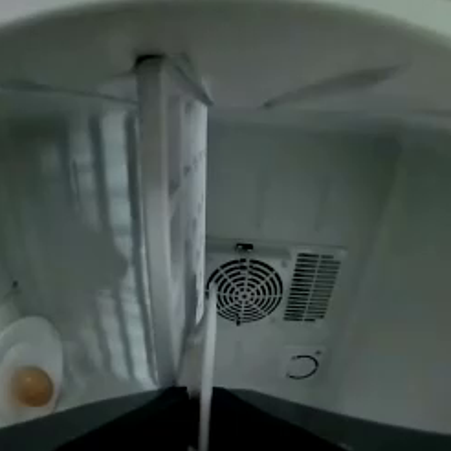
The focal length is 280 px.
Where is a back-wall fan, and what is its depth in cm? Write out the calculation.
Position in the image: (246, 290)
Edge pixels: (218, 297), (281, 281)
Size in the image = √((281 − 218)² + (297 − 281)²) = 65 px
Actual size ≈ 6.8 cm
Depth = focal length × actual size ÷ size in the image = 280 × 6.8 ÷ 65 = 29.3 cm
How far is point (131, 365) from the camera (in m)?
0.358
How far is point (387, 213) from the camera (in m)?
0.231
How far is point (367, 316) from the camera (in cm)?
26.3
